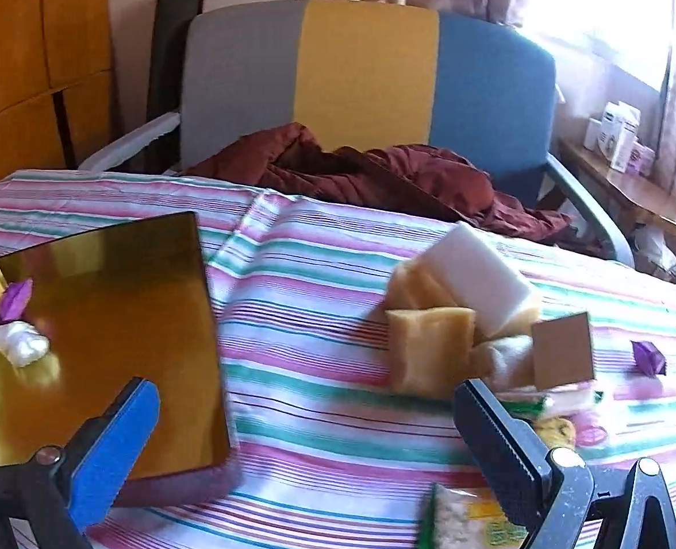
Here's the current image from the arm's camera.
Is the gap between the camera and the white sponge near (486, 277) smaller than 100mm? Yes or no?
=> No.
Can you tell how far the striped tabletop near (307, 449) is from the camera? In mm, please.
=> Around 225mm.
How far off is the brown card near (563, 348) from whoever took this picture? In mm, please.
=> Around 219mm.
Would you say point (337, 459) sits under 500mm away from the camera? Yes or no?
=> Yes.
